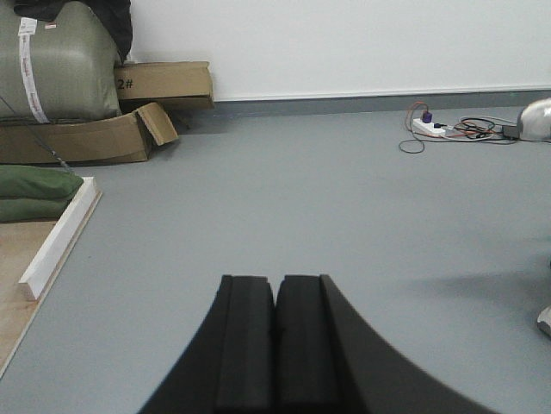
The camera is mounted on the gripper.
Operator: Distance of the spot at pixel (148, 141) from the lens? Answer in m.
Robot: 2.2 m from the camera.
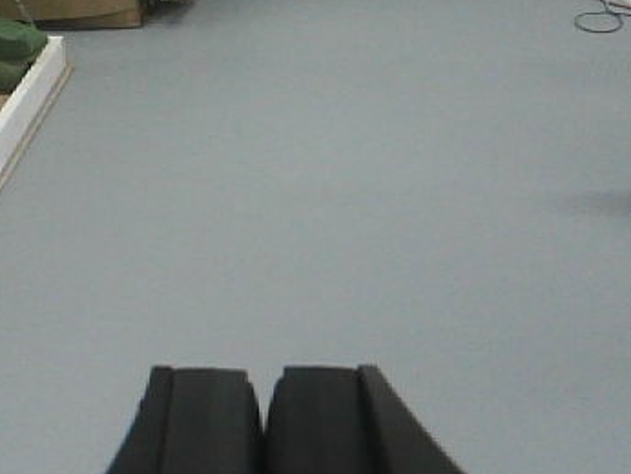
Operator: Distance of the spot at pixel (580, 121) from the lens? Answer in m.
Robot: 2.2 m from the camera.
